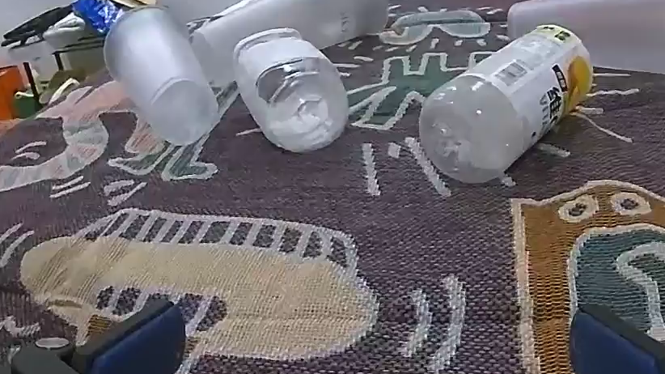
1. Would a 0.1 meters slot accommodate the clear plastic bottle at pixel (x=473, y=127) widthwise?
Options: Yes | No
Yes
